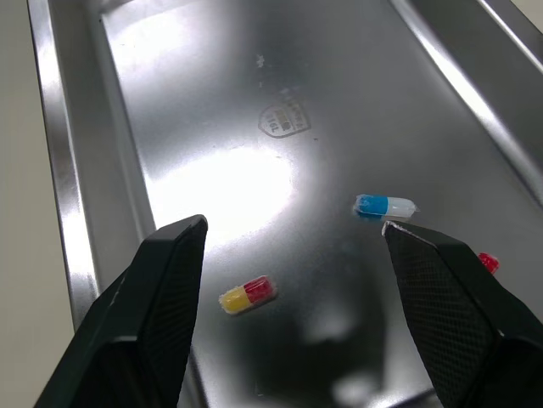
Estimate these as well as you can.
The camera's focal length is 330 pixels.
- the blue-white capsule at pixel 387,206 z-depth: 14.2 centimeters
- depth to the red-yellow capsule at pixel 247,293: 12.8 centimeters
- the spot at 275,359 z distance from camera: 12.4 centimeters
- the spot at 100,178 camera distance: 14.0 centimeters
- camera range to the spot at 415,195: 14.6 centimeters
